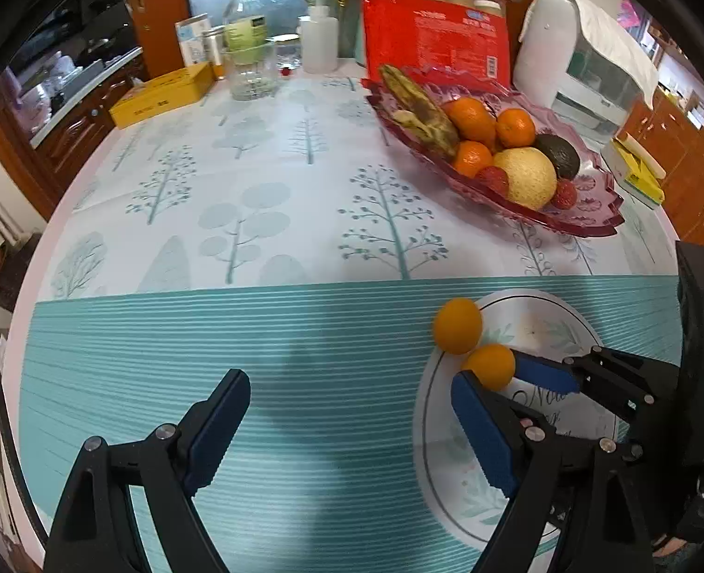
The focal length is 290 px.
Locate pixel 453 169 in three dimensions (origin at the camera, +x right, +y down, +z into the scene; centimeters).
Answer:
(6.5, -7.4, 16.4)

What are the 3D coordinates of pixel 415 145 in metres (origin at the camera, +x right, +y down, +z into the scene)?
(0.042, -0.092, 0.168)

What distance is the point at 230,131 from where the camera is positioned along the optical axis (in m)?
0.292

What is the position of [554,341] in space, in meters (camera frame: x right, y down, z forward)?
(0.162, 0.042, 0.184)

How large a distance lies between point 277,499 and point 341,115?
0.380 m

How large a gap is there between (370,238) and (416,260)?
0.039 m

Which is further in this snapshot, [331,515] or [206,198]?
[206,198]

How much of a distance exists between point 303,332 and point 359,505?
0.115 meters

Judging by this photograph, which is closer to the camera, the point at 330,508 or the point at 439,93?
the point at 330,508

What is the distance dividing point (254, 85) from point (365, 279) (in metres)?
0.342

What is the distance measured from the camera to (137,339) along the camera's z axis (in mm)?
170

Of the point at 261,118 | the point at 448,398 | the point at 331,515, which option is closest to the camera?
the point at 331,515

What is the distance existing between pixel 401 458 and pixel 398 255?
141 mm

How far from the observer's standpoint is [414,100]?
20.9 centimetres

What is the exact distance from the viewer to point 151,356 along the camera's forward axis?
0.165 m

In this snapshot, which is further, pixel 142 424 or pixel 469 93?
pixel 469 93

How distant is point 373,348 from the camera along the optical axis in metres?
0.178

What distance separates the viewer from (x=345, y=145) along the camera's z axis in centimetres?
27.6

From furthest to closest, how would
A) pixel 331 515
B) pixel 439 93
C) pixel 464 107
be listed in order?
pixel 439 93
pixel 464 107
pixel 331 515

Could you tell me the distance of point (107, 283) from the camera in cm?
19.0

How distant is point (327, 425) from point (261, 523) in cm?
7.9

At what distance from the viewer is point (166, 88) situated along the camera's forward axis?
30.7cm

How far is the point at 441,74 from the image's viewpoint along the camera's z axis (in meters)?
0.270
